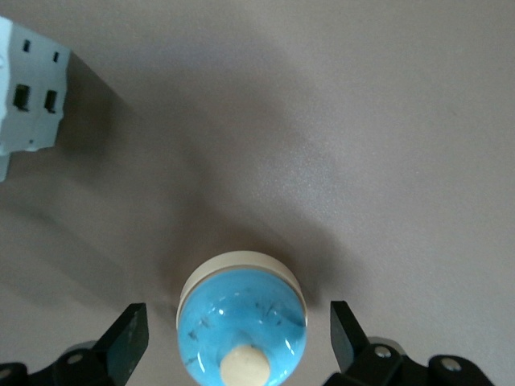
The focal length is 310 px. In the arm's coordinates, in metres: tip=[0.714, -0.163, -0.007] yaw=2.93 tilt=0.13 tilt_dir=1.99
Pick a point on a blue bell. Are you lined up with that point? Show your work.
Blue bell: at (242, 318)
Where the gripper would land: (238, 307)
Gap right in the picture: about 0.001 m
Gap up in the picture: about 0.021 m, after correcting for the viewing angle (in raw pixels, the point is below the landing spot)
Picture right, in the arm's axes = (cos(yaw), sin(yaw)) = (cos(2.93), sin(2.93)) = (-0.978, 0.210)
Picture up, in the arm's axes = (-sin(yaw), cos(yaw)) = (-0.210, -0.978)
Move = gap right * picture right + gap up * picture up = 0.001 * (-0.978, 0.210) + 0.021 * (-0.210, -0.978) = (-0.005, -0.020) m
Target = tip + move = (0.714, -0.163) + (-0.005, -0.020) = (0.709, -0.183) m
Length of the move = sqrt((-0.005)^2 + (-0.020)^2) = 0.021 m
Lined up (within 0.02 m)? 0.021 >= 0.02, so no
